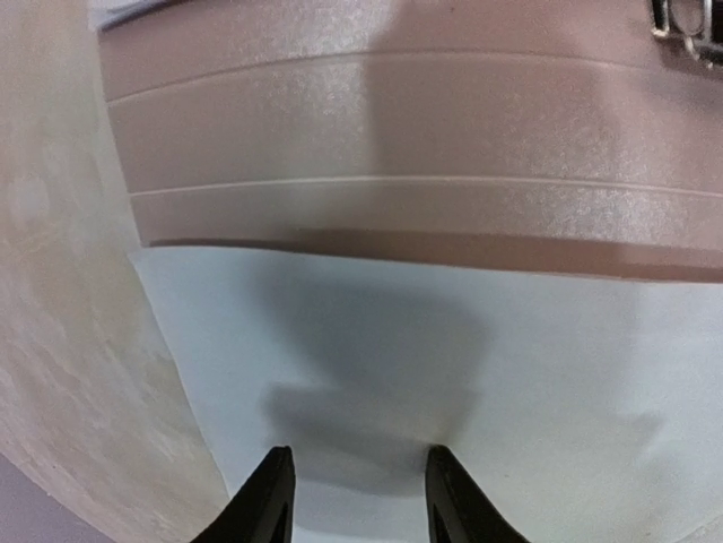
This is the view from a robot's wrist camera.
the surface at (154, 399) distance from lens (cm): 10.2
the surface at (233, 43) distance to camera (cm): 5.5
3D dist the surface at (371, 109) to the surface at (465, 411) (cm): 6.4
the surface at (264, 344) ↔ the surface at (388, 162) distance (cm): 4.5
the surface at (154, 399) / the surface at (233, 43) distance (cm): 10.0
